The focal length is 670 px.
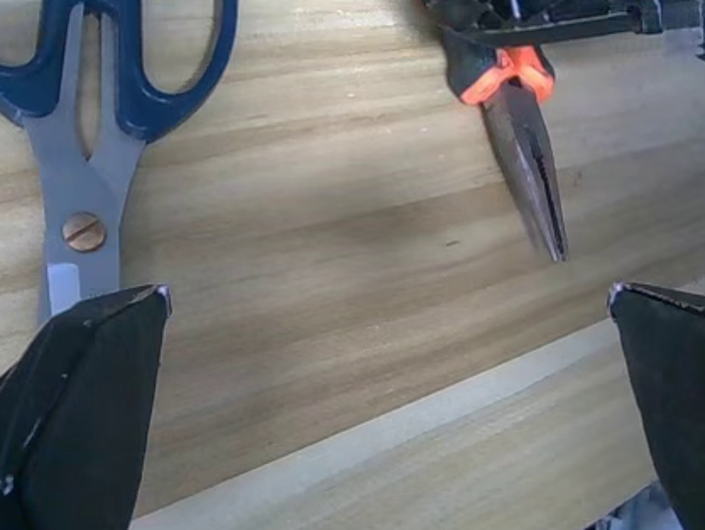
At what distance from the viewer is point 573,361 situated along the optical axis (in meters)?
0.227

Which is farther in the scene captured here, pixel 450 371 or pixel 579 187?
pixel 579 187

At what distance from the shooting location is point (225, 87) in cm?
19.3

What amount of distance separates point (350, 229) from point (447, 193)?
1.58 inches

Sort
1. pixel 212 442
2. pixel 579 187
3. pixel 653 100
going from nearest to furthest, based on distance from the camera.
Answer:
pixel 212 442
pixel 579 187
pixel 653 100

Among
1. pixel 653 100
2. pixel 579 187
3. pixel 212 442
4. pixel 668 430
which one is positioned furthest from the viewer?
pixel 653 100

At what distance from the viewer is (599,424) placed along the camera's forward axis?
225 millimetres

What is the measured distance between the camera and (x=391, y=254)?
0.670 ft

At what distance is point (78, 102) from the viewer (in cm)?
17.0

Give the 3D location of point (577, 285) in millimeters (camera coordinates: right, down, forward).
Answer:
(79, 7, 237)

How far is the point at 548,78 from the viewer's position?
9.21 inches

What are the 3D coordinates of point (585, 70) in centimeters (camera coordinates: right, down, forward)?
(9.5, -8.0, 27.5)

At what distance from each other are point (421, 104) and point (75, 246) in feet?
0.407

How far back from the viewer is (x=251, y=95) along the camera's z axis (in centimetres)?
19.6

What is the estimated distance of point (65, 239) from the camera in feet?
0.505

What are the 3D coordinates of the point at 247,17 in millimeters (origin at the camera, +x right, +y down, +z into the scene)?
(-32, -76, 203)

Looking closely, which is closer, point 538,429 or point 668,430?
point 668,430

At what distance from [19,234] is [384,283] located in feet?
0.326

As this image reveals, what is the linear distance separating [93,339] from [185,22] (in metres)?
0.141

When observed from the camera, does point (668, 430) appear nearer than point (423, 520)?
Yes

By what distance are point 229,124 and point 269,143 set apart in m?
0.013

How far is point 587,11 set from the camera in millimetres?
186

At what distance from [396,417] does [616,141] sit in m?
0.153
